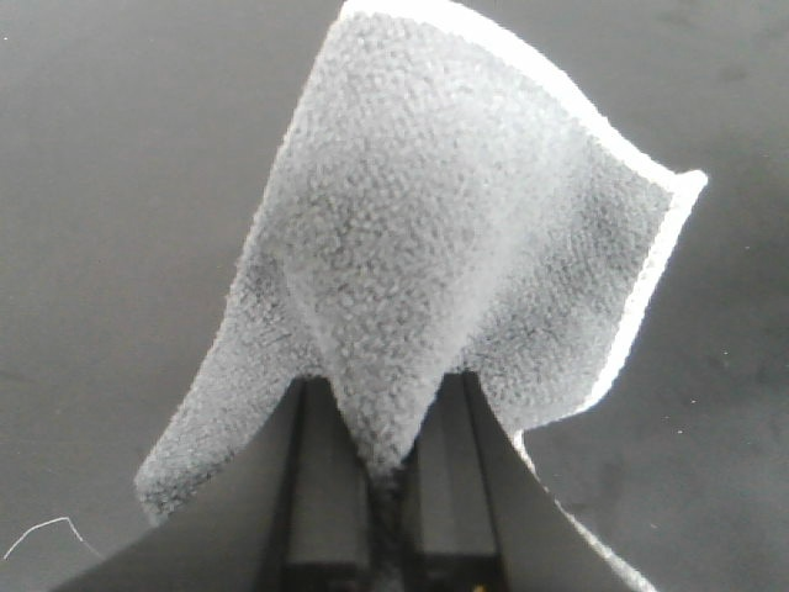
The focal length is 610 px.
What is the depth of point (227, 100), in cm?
48.7
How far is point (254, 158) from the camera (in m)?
0.462
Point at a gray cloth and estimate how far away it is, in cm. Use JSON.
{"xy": [457, 234], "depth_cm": 10.6}
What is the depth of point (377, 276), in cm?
10.5
